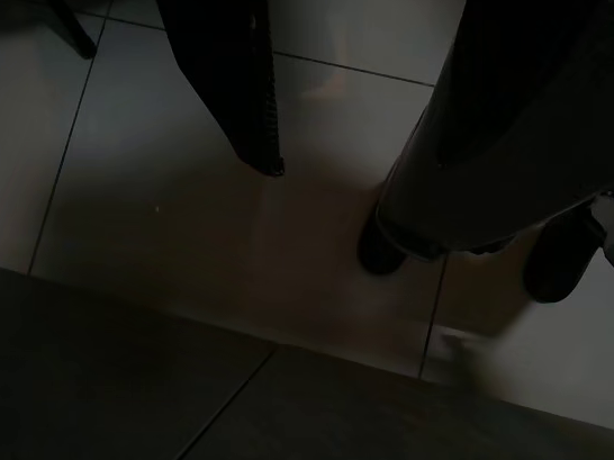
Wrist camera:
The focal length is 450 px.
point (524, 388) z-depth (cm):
54.5
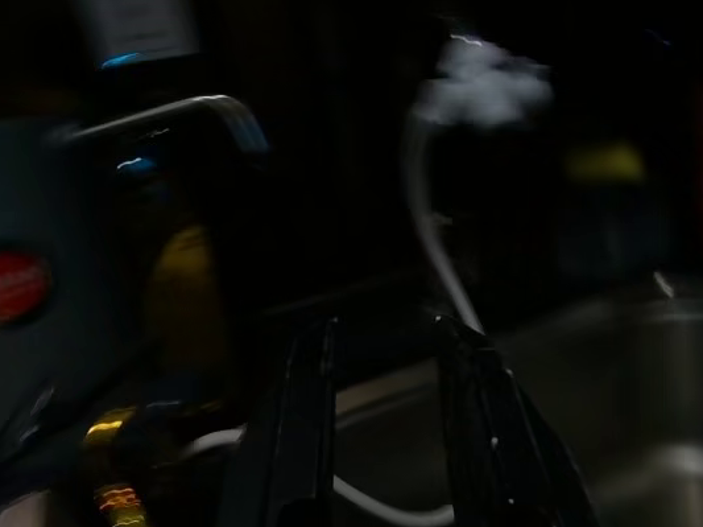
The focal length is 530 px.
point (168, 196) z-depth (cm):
46.4
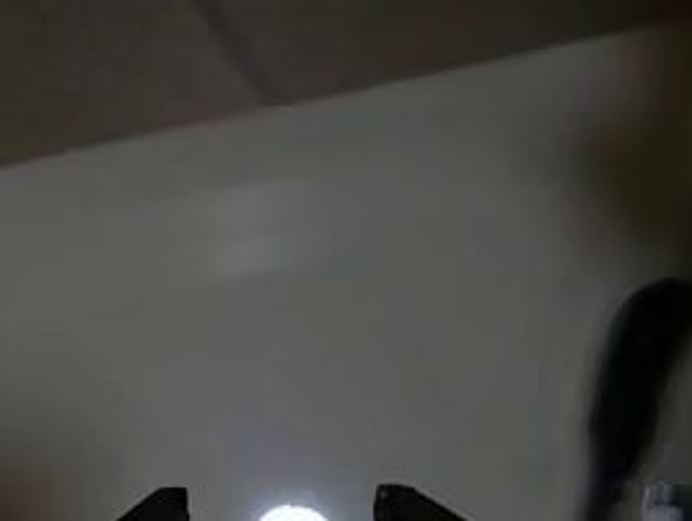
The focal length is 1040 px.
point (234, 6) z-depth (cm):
44.5
